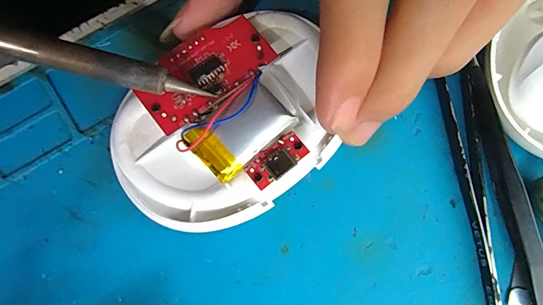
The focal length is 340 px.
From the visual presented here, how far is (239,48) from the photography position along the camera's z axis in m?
0.114

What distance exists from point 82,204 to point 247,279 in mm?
61

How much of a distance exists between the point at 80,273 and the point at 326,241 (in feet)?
0.261

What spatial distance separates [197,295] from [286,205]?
4.0 cm

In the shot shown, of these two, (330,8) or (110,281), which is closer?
(330,8)

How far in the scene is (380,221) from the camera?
111 millimetres

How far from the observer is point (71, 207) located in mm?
122

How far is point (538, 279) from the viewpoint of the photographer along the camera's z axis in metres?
0.092

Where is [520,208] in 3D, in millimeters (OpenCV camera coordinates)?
(78, 17, 96)

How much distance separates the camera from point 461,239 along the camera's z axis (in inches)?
4.15

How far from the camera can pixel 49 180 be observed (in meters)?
0.125

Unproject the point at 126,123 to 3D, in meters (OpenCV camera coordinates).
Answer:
(-0.045, -0.009, 0.116)

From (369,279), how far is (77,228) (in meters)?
0.097

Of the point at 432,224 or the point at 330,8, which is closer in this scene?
the point at 330,8

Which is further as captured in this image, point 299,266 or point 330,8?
point 299,266

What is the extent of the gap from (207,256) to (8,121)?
8.5 centimetres

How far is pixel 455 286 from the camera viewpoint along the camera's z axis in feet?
0.337

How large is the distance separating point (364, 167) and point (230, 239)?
2.03 inches

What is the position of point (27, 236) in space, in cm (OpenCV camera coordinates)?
(-7.7, 2.7, 12.2)

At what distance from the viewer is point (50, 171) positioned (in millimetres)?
126

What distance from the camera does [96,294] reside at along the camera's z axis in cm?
11.5
